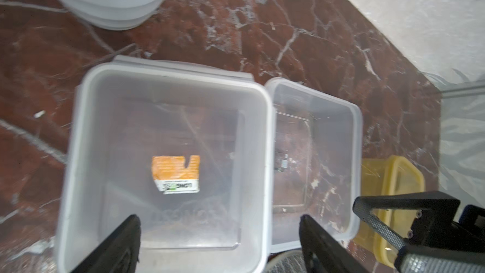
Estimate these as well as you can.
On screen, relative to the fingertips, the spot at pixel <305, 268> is lower.
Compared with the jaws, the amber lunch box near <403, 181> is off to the right.
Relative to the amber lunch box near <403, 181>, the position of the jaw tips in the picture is lower.
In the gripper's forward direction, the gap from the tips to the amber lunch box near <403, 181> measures 18.9 cm.
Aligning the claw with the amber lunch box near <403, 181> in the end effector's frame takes 33.3 cm to the right and 15.5 cm down.
